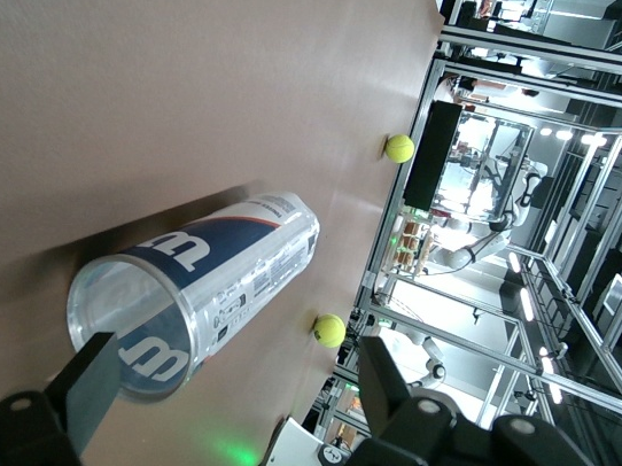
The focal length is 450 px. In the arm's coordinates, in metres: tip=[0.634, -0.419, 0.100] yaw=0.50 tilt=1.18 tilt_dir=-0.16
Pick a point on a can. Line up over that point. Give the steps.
Can: at (178, 293)
Spot straight below the gripper: (37, 267)
Offset right in the image ≈ 0.025 m
Offset up in the image ≈ -0.013 m
Image right, in the arm's axes = (cos(yaw), sin(yaw)) = (cos(0.50), sin(0.50)) = (0.878, 0.479)
Image up, in the arm's axes = (-sin(yaw), cos(yaw)) = (-0.479, 0.878)
Move = offset right × image right + offset up × image up = 0.025 × (0.878, 0.479) + (-0.013) × (-0.479, 0.878) = (0.028, 0.001) m
Goal = tip + move = (0.634, -0.419) + (0.028, 0.001) = (0.662, -0.418) m
Distance to move = √(0.028² + 0.001²) = 0.028 m
Lined up before moving (within 0.02 m)? 0.028 ≥ 0.02, so no
